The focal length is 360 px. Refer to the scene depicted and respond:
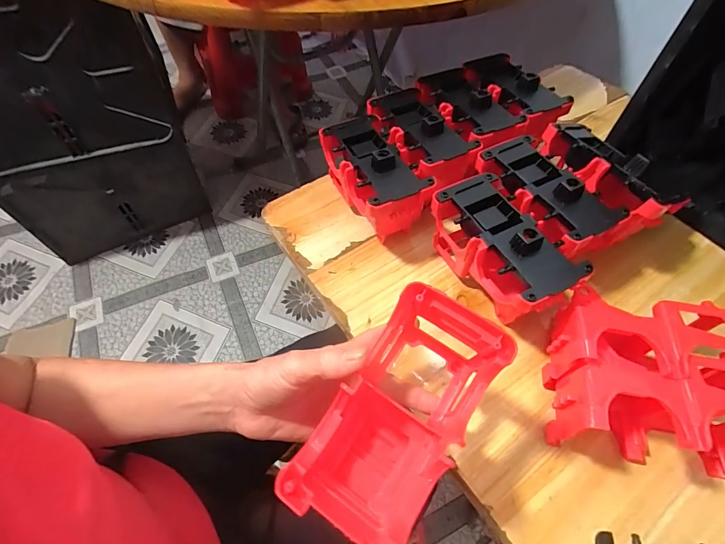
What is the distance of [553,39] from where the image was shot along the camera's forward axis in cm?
107.1

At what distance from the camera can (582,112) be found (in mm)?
604

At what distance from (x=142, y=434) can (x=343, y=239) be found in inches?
11.11

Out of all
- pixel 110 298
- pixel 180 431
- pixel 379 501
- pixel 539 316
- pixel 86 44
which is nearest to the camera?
pixel 379 501

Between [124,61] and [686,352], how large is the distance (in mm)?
939

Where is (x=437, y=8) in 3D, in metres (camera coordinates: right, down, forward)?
(0.096, -0.336, 0.463)

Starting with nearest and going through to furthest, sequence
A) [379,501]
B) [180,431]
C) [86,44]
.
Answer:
[379,501] → [180,431] → [86,44]

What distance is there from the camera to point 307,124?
142.8 centimetres

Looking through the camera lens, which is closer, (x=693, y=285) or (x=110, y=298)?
(x=693, y=285)

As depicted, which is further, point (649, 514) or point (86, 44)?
point (86, 44)

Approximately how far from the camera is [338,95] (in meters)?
1.50

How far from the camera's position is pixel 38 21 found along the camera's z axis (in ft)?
1.95

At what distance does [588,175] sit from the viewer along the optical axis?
40.5 centimetres

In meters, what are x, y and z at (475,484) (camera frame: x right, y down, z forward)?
(0.096, 0.181, 0.310)

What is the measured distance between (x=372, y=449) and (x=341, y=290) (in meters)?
0.19

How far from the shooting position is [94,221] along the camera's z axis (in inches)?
39.26

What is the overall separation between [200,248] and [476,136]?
92.1cm

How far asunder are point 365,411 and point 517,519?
0.16 metres

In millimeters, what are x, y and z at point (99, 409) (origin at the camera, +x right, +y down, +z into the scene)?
(-214, 112, 296)

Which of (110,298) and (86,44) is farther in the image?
(110,298)

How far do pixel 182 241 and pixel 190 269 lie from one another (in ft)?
0.37

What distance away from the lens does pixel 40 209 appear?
36.70 inches

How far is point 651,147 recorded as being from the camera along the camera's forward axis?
0.52 metres
